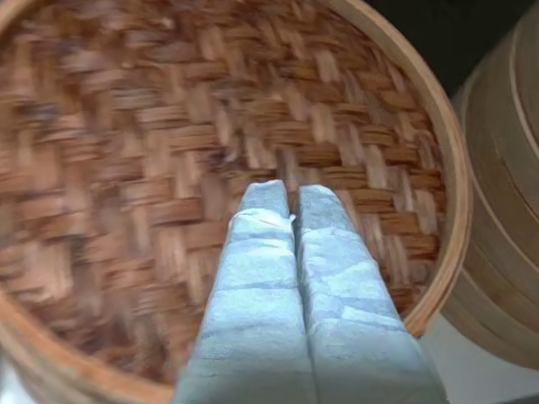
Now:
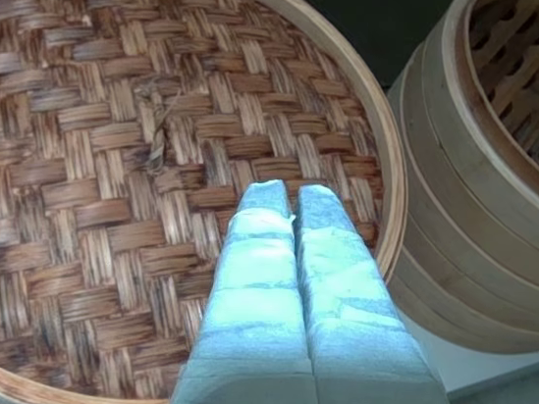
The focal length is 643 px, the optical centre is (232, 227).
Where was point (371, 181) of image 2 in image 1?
[435, 195]
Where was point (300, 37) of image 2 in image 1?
[372, 48]
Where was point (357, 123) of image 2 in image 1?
[425, 136]
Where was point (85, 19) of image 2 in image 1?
[166, 21]
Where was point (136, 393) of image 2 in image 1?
hidden
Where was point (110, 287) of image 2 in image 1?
[180, 283]
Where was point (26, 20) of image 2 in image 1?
[111, 20]
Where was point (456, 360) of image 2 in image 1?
[501, 374]
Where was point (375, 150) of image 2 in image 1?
[441, 164]
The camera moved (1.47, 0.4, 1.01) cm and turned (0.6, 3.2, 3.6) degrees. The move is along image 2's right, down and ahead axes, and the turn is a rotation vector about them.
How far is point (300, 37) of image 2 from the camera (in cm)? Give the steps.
In image 1: (372, 48)
Lens distortion: small
Without the rotation = (372, 48) rotated by (-0.6, -3.2, -3.6) degrees = (323, 50)
Disparity in x = 323 - 300 = 23 px
Pixels from centre = 323 - 232 = 91 px
Depth = (focal length * move right - pixels from centre * move ahead) / disparity = (643 * 1.47 - 91 * 1.01) / 23 = (945.21 - 91.91) / 23 = 853.3 / 23 = 37.1 cm
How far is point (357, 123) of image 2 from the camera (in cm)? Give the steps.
In image 1: (425, 136)
Lens distortion: small
Without the rotation = (425, 136) rotated by (-0.6, -3.2, -3.6) degrees = (380, 134)
Disparity in x = 380 - 357 = 23 px
Pixels from centre = 380 - 232 = 148 px
Depth = (focal length * move right - pixels from centre * move ahead) / disparity = (643 * 1.47 - 148 * 1.01) / 23 = (945.21 - 149.48) / 23 = 795.73 / 23 = 34.6 cm
